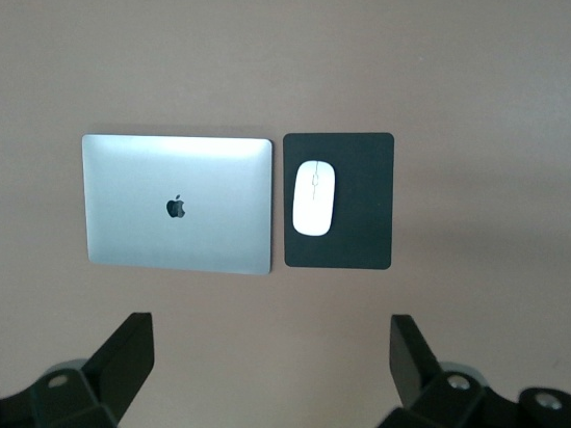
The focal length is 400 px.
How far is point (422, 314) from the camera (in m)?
0.625
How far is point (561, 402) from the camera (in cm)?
9.3
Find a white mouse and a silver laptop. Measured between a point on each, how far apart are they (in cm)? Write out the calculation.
White mouse: at (315, 179), depth ~ 60.0 cm
Silver laptop: at (174, 202), depth ~ 63.3 cm
Offset across the image ~ 22.3 cm
Depth offset = 63.3 - 60.0 = 3.3 cm
Total distance = sqrt(offset across the image**2 + depth offset**2) = sqrt(22.3**2 + 3.3**2) = 22.5 cm
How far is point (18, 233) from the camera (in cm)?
67.5
